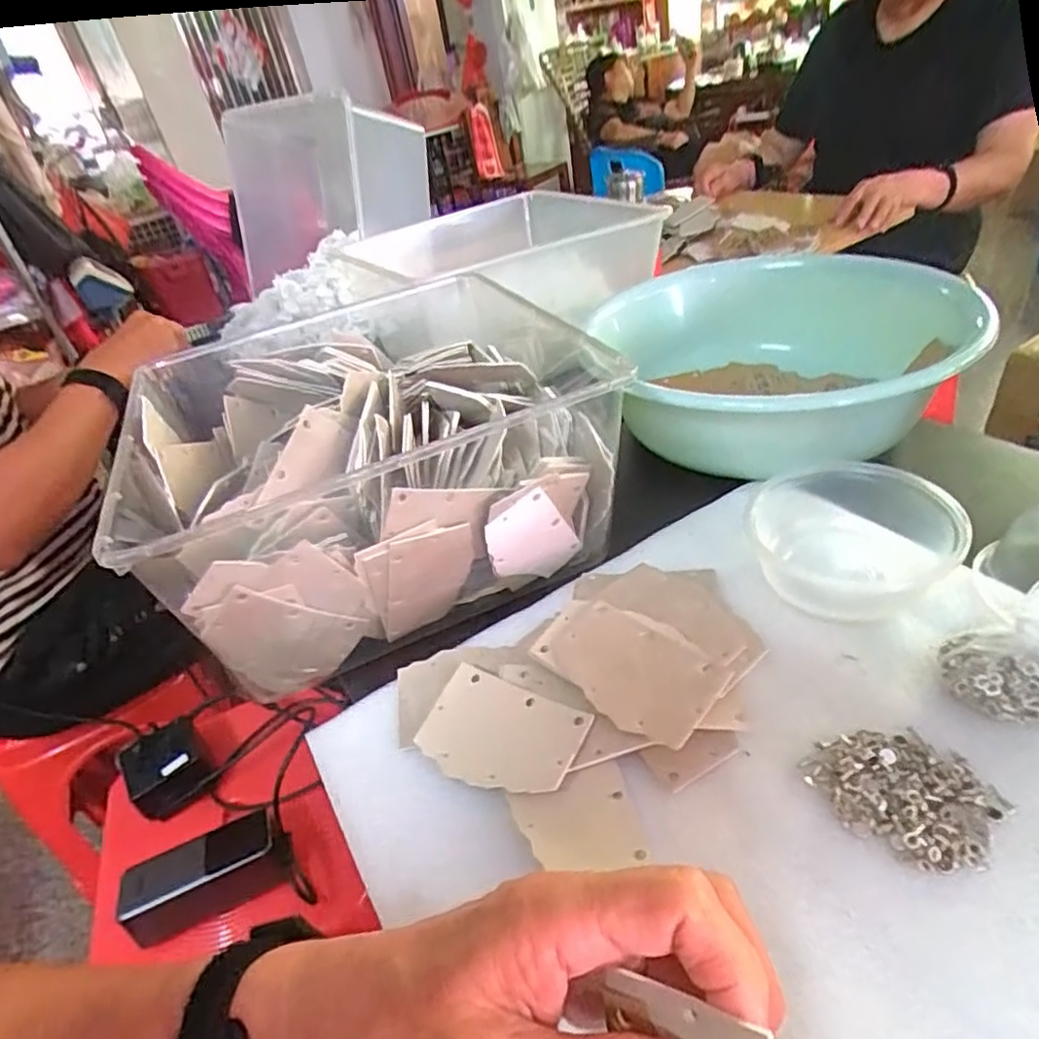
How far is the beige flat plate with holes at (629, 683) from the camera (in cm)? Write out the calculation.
Edges: (559, 613), (701, 722)
Actual size: about 9.3 cm
Apparent size = sqrt((701 - 559)^2 + (722 - 613)^2) = 179 px
Focal length: about 650 px
Depth = focal length * actual size / apparent size = 650 * 9.3 / 179 = 33.8 cm
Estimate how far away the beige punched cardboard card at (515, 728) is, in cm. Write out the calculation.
Edges: (429, 712), (571, 768)
Actual size: about 7.9 cm
Apparent size = sqrt((571 - 429)^2 + (768 - 712)^2) = 153 px
Depth = focal length * actual size / apparent size = 650 * 7.9 / 153 = 33.6 cm
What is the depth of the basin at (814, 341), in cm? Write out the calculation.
Edges: (624, 392), (998, 330)
Actual size: about 31.3 cm
Apparent size = sqrt((998 - 624)^2 + (392 - 330)^2) = 379 px
Depth = focal length * actual size / apparent size = 650 * 31.3 / 379 = 53.7 cm
